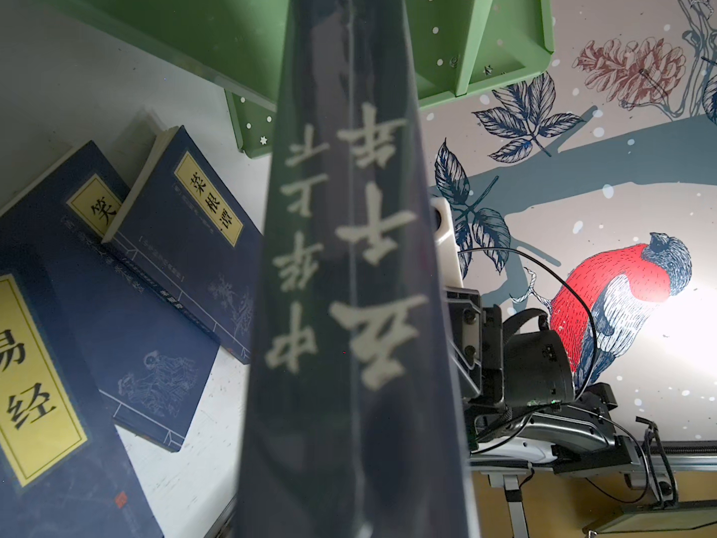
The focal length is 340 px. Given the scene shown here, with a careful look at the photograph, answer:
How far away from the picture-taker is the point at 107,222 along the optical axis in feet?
0.761

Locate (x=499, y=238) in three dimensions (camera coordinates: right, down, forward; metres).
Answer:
(0.292, -0.060, 0.718)

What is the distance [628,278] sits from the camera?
0.670 meters

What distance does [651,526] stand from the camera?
2.332 feet

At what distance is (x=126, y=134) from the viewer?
0.893ft

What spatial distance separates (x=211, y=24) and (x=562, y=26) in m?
0.710

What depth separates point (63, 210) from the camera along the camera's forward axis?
20.5 cm

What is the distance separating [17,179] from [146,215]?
0.232ft

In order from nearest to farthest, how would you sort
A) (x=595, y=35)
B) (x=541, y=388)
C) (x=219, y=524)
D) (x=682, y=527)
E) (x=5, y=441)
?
(x=5, y=441)
(x=541, y=388)
(x=219, y=524)
(x=595, y=35)
(x=682, y=527)

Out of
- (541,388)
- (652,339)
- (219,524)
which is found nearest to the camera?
(541,388)

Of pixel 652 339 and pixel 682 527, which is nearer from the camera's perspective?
pixel 652 339

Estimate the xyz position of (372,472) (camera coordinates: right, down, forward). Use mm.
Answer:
(2, 31, 55)

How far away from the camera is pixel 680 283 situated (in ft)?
2.133

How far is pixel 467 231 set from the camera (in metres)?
0.733

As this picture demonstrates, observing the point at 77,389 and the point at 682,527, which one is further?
the point at 682,527

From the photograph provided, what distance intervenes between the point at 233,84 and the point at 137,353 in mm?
187

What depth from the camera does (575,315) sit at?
70.6 cm

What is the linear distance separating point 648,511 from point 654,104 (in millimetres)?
668

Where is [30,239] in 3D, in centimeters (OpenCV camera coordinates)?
(-18.7, -1.6, 18.7)

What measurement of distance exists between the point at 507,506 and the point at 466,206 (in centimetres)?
63.6

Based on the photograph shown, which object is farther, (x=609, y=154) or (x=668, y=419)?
(x=668, y=419)

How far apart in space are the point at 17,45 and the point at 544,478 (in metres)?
1.028

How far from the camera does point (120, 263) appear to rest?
0.237 m
